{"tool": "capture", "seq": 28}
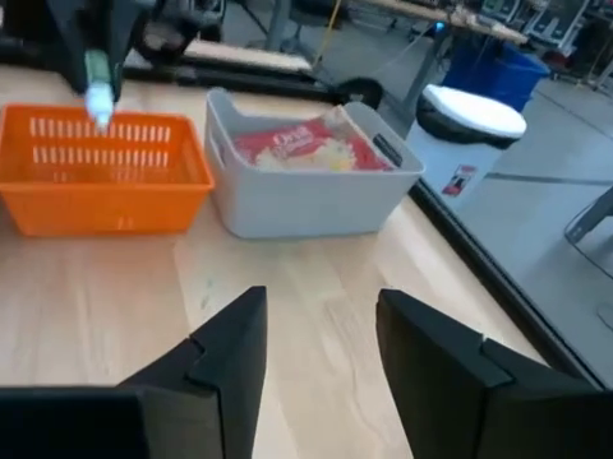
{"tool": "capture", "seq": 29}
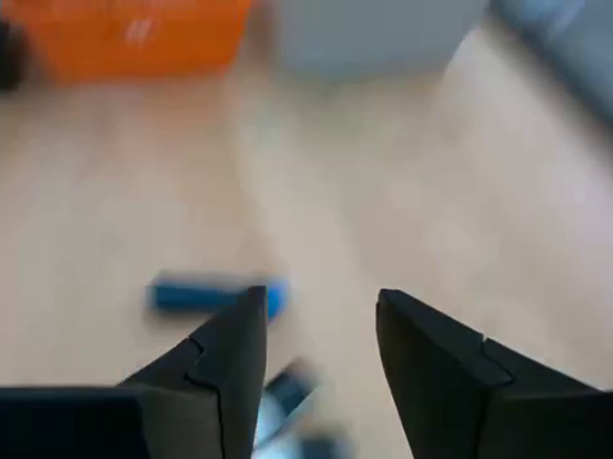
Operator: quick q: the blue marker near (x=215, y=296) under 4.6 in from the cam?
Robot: no
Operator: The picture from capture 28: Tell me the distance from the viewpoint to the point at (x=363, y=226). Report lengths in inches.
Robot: Somewhere near 16.4 in.
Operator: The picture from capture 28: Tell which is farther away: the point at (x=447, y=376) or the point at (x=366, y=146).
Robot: The point at (x=366, y=146) is the farther one.
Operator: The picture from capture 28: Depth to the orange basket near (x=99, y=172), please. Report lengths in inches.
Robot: 14.4 in, roughly.
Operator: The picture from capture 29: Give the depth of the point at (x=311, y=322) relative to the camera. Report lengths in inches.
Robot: Around 8.5 in.
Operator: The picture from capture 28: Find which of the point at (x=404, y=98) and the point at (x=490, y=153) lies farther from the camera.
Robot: The point at (x=404, y=98) is deeper.
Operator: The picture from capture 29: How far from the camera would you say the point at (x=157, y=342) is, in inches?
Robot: About 7.7 in from the camera.
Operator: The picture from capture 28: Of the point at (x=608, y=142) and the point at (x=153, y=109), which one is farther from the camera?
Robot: The farther one is the point at (x=608, y=142).
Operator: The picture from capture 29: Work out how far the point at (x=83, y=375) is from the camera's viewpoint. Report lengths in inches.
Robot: The camera is 7.1 in from the point at (x=83, y=375).
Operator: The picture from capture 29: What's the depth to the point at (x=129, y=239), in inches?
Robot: The point at (x=129, y=239) sits about 8.7 in away.
